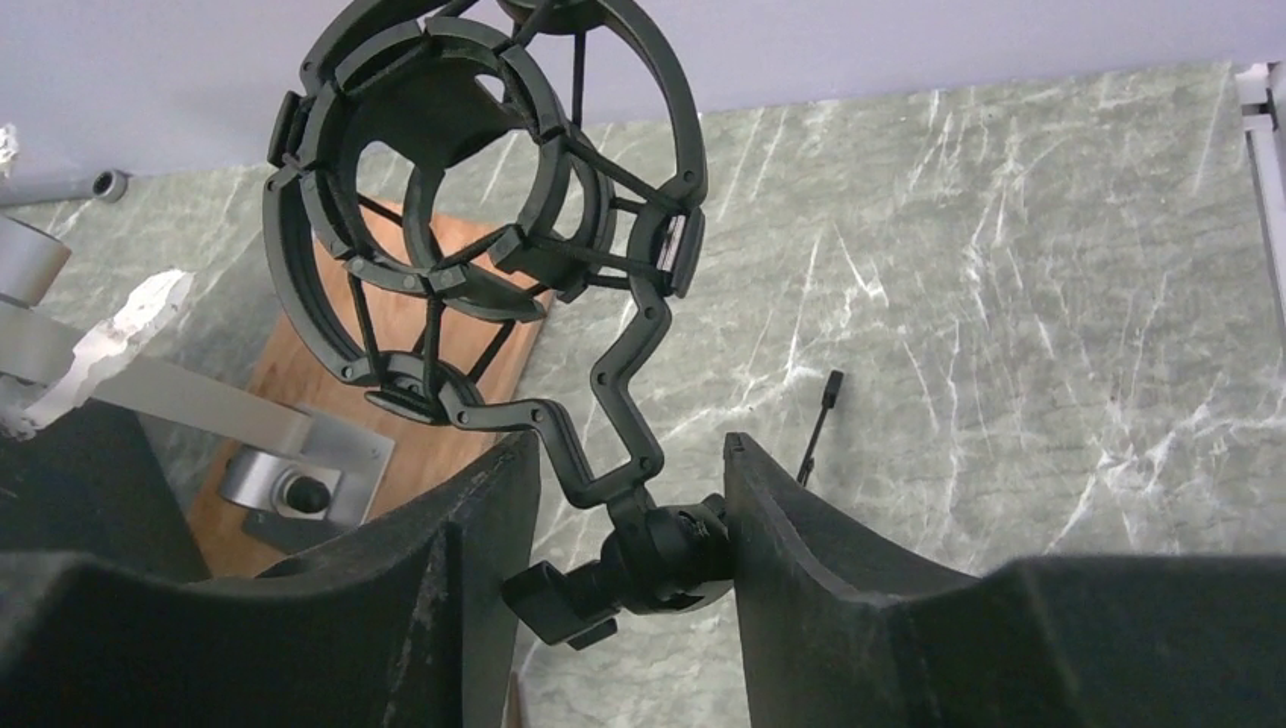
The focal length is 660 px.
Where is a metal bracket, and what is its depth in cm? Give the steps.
Pixel: (337, 469)
Edge pixels: (235, 453), (369, 508)
Span in pixels = √((369 - 235)² + (508 - 453)²) = 145 px
Actual span ≈ 9.2 cm
Distance = focal length · actual span / span in pixels = 660 · 9.2 / 145 = 41.9 cm
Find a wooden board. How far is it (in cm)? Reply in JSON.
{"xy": [435, 451], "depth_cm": 45.3}
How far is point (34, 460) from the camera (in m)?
0.435
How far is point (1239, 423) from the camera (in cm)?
33.9
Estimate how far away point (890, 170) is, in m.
0.428
